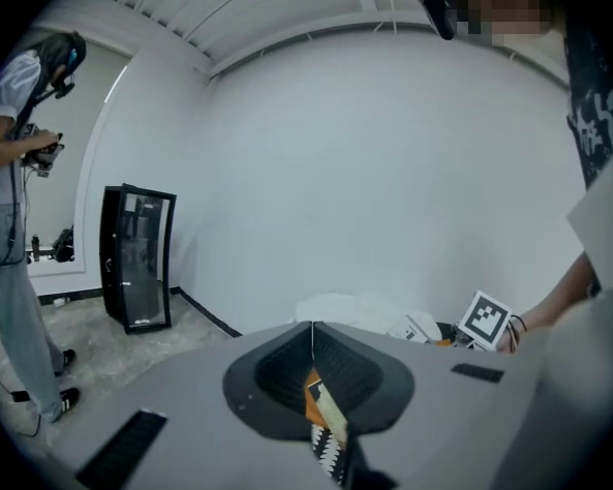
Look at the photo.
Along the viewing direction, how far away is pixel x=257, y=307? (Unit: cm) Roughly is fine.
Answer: About 96 cm
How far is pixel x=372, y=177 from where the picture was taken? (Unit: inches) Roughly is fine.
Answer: About 27 in
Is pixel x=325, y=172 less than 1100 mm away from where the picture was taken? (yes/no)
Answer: Yes
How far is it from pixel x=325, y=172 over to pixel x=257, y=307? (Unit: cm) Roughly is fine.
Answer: About 92 cm
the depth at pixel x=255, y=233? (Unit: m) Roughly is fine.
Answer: About 0.95 m
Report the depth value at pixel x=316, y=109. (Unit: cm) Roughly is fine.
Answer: About 79 cm
